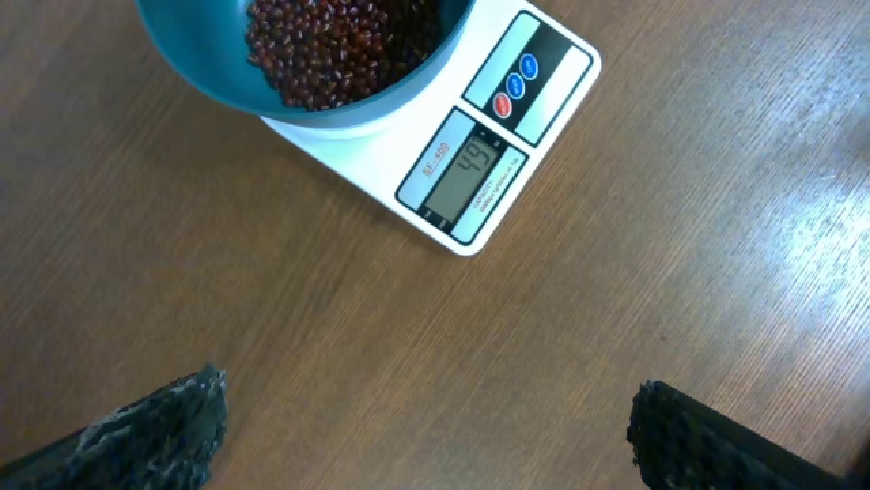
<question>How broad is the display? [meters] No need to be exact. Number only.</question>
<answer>0.02</answer>
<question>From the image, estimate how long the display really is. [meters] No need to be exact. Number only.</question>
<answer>0.05</answer>
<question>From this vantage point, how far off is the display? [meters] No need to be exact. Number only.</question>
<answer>0.27</answer>
